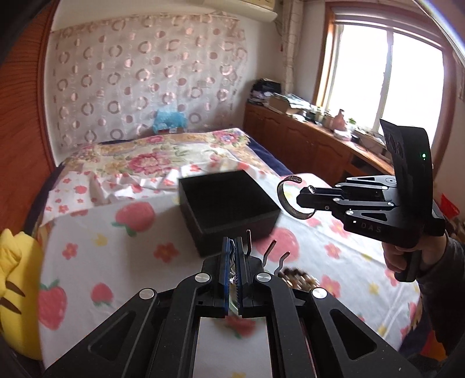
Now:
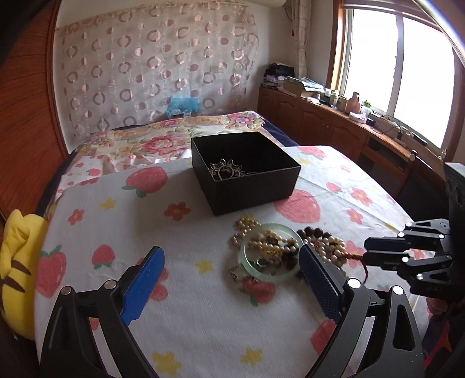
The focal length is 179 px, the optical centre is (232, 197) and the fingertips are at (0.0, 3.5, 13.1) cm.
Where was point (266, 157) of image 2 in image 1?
[249, 197]
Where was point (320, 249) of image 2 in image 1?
[296, 286]
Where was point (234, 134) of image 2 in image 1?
[218, 174]
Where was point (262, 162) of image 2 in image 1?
[245, 200]
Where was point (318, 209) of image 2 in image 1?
[296, 246]
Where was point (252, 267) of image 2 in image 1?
[236, 308]
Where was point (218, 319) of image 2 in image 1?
[208, 350]
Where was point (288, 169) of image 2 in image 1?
[269, 216]
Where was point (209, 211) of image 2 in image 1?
[195, 253]
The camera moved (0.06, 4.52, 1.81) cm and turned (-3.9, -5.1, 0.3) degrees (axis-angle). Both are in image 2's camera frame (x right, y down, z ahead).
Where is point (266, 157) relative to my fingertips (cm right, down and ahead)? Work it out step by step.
In image 1: (249, 197)
Lens distortion: small
With the camera's turn undone = (249, 197) rotated by (3.9, 5.1, -0.3) degrees = (265, 185)
Parallax in y = 185 − 157 = 28 px
Pixels from centre = 185 − 197 = -12 px
Depth = (focal length × move down − pixels from centre × move ahead) ÷ parallax = (179 × 4.52 − (-12) × 1.81) ÷ 28 = (809.08 − (-21.72)) ÷ 28 = 830.8 ÷ 28 = 29.7 cm
Right of the camera ≈ 5.9 cm
Down from the camera ≈ -7.0 cm
Offset = (right, down, depth) − fingertips = (5.9, -7.0, 29.7) − (0.0, 3.5, 13.1) = (5.9, -10.5, 16.6) cm
Between the fingers? no
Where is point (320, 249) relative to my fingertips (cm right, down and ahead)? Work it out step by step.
In image 1: (296, 286)
Lens distortion: too large to triangulate
Estimated depth ≈ 18.4 cm
Right of the camera ≈ 10.3 cm
Down from the camera ≈ 6.0 cm
Offset = (right, down, depth) − fingertips = (10.3, 6.0, 18.4) − (0.0, 3.5, 13.1) = (10.3, 2.5, 5.3) cm
Between the fingers? no
